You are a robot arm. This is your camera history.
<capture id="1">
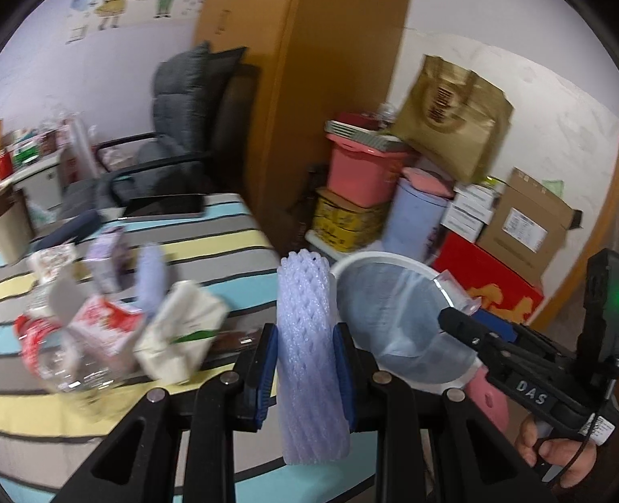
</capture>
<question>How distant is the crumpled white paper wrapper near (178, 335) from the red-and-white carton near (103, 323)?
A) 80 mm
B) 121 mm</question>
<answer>A)</answer>
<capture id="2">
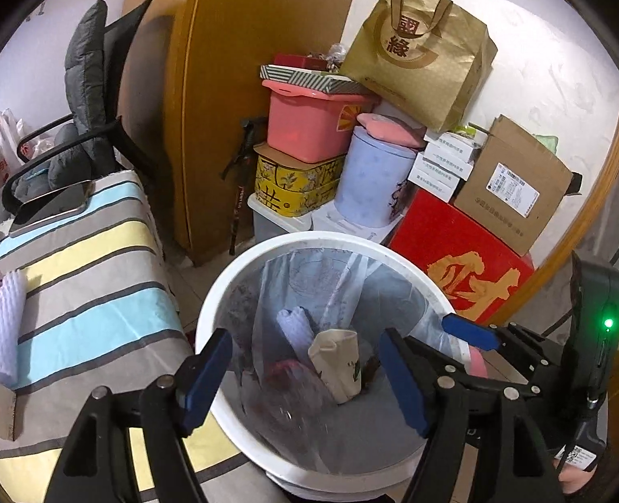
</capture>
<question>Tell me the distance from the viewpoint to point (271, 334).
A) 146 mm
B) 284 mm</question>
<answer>B)</answer>
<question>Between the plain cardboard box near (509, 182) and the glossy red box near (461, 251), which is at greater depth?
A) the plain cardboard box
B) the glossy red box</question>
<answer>B)</answer>
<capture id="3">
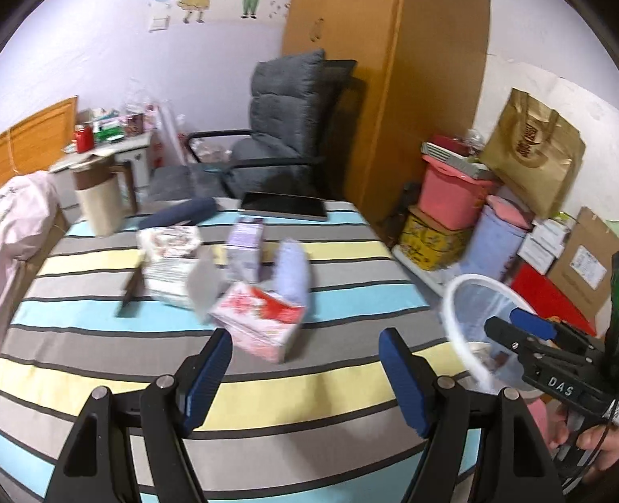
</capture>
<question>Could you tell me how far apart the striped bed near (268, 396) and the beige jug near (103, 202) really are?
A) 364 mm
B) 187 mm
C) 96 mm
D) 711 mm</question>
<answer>A)</answer>
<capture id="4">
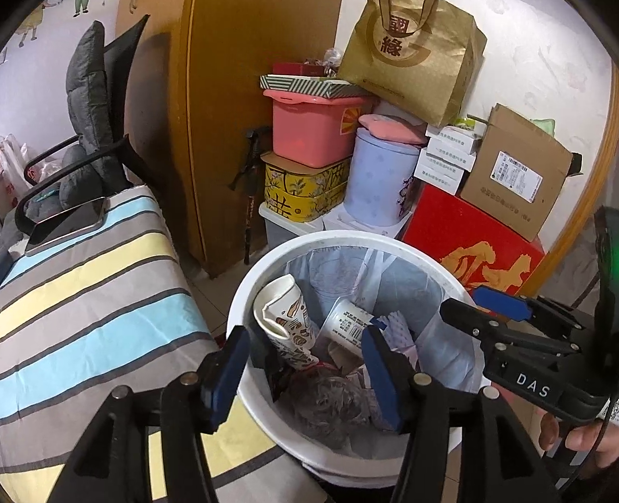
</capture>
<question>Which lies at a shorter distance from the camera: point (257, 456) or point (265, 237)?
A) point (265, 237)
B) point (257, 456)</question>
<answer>B)</answer>
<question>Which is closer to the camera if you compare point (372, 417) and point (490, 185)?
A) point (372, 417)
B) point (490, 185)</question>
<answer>A)</answer>
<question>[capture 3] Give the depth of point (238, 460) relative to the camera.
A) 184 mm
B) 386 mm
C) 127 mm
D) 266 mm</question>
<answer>C)</answer>
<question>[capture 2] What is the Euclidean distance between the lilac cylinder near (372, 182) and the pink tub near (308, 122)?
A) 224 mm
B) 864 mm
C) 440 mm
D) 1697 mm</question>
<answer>A)</answer>
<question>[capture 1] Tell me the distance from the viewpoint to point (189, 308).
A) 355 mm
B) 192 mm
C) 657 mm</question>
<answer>B)</answer>
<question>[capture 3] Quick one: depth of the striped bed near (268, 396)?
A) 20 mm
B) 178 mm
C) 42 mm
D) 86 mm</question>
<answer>B)</answer>
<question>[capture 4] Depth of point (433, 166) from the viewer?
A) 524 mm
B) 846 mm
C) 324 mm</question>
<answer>A)</answer>
